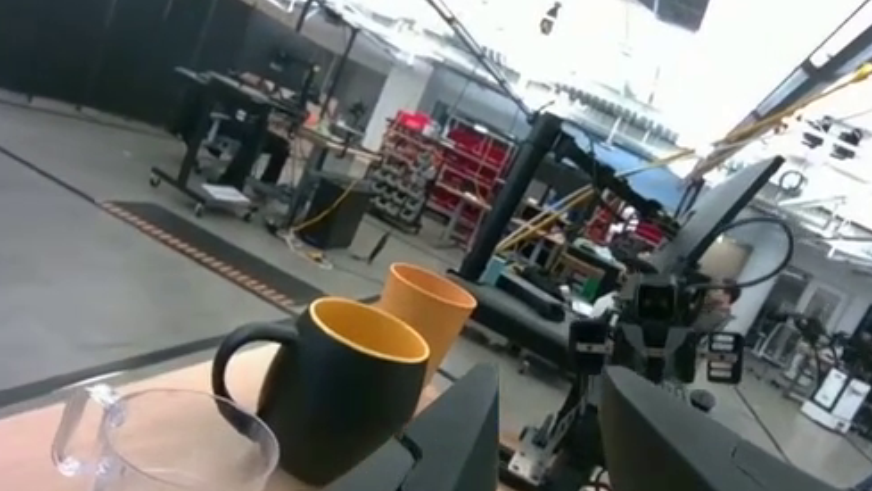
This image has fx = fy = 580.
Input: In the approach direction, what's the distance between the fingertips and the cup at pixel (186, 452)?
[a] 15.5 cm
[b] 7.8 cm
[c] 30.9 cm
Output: [a]
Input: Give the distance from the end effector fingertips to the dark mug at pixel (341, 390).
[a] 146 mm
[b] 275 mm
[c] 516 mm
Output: [b]
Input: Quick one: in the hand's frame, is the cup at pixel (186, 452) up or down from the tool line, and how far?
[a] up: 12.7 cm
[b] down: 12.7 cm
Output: [b]
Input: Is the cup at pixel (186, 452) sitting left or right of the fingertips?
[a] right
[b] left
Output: [b]
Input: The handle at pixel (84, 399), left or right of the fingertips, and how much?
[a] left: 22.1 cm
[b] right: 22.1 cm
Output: [a]
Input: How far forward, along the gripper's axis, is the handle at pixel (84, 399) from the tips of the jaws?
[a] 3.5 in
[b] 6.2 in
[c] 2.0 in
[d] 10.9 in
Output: [b]
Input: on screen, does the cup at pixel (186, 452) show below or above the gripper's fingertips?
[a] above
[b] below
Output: [b]
